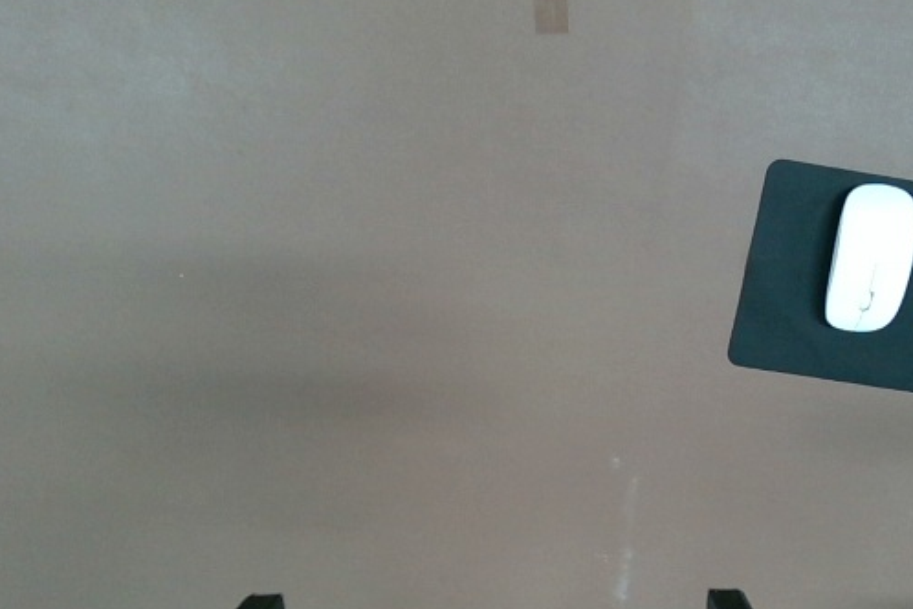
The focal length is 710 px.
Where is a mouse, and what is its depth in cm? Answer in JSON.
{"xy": [875, 246], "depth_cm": 52.3}
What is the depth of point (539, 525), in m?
0.608
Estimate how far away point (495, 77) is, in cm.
52.1
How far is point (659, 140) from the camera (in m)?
0.531
